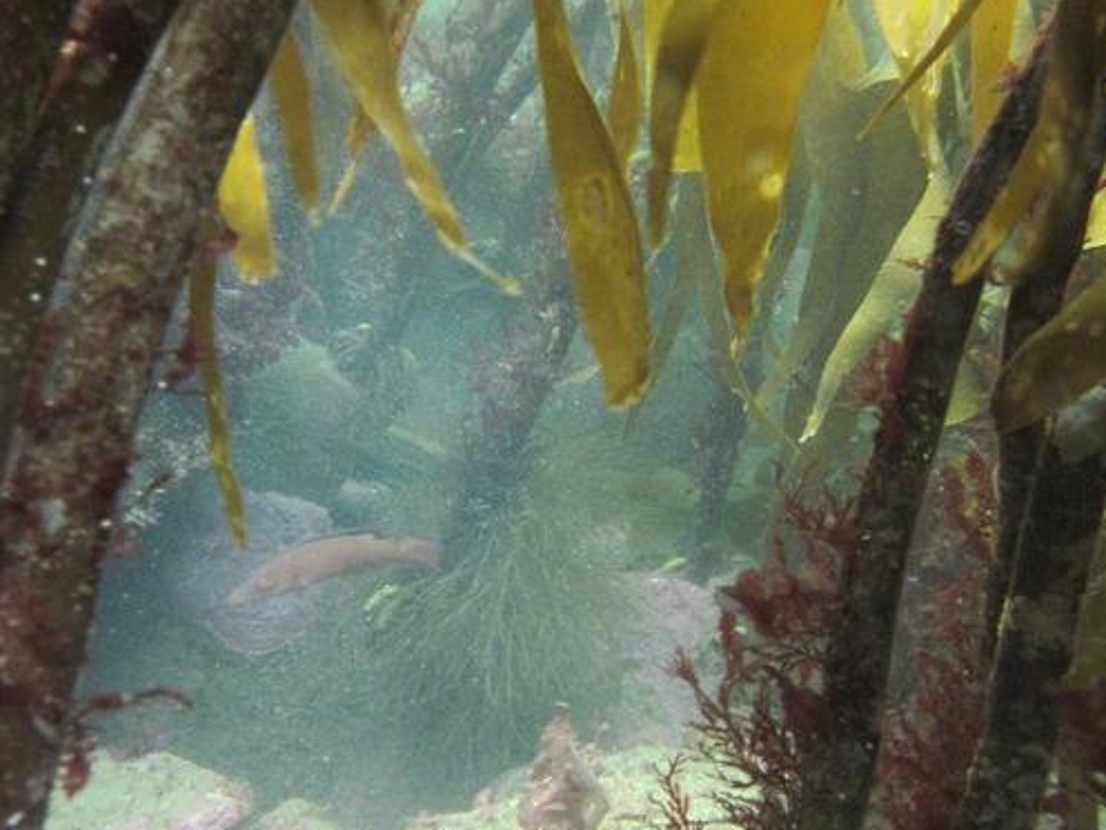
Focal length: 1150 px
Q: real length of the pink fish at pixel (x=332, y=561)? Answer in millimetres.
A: 284 millimetres
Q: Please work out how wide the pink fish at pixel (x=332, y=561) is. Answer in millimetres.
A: 57 millimetres
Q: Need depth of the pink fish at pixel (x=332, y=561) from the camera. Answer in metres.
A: 1.601 metres
